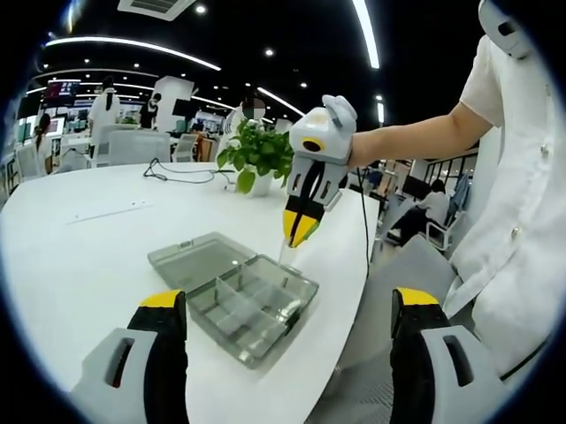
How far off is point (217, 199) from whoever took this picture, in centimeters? I'd estimate 62.3 centimeters.
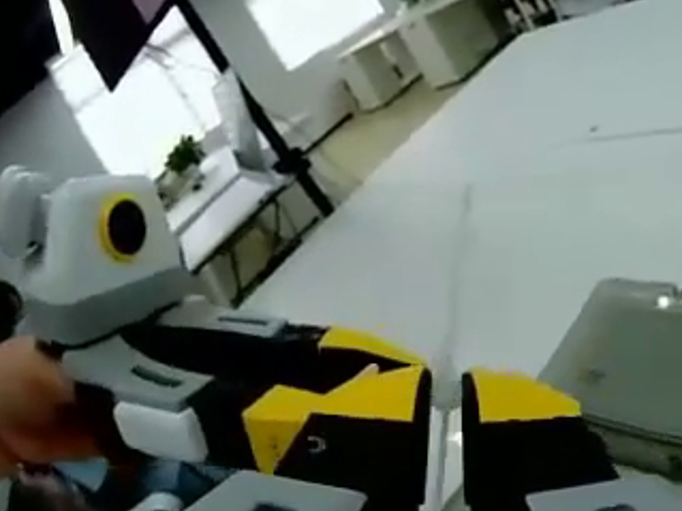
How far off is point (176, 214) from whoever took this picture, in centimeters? I'd estimate 251.2 centimeters.
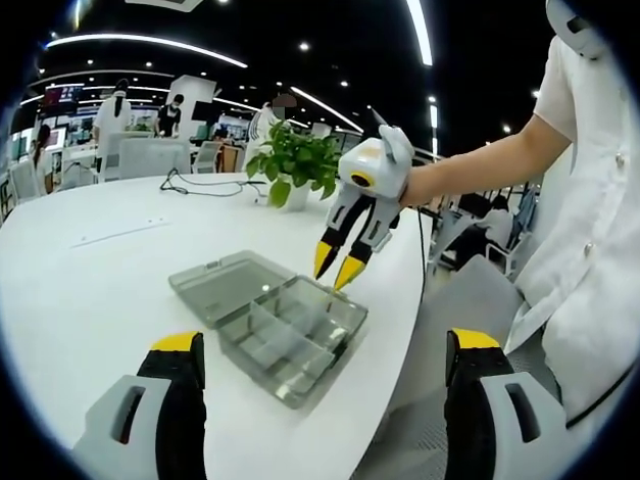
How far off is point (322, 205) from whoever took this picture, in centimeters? I'd estimate 95.9 centimeters.
